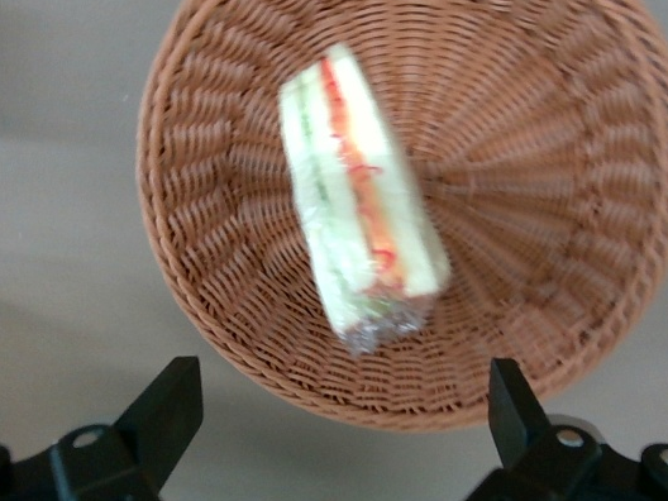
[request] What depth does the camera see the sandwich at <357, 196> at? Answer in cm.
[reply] 21.9 cm.
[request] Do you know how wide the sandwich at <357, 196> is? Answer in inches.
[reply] 2.2 in.
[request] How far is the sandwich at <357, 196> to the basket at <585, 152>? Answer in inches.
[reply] 6.0 in.
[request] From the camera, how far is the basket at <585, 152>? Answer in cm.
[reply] 29.1 cm.
